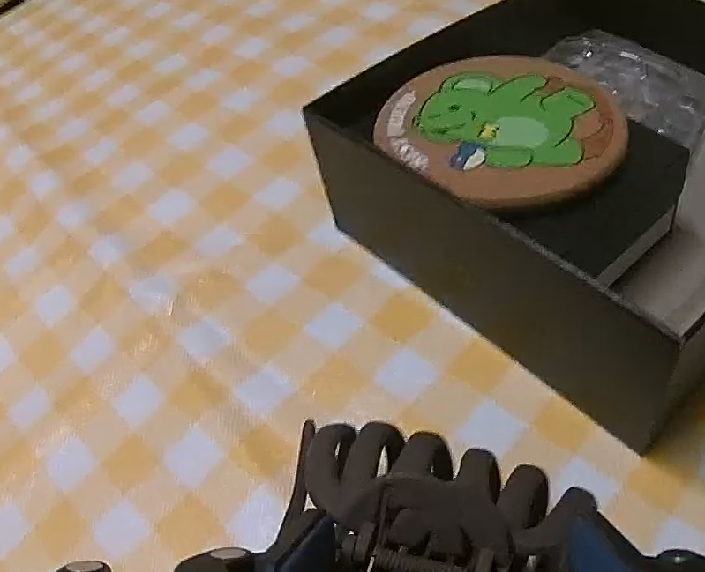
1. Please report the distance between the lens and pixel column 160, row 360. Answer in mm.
268 mm
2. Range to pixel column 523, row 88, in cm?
25.7 cm
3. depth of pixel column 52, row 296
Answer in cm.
29.9 cm
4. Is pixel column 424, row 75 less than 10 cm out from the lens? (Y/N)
N
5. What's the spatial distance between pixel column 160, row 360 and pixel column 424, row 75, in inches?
6.4 in
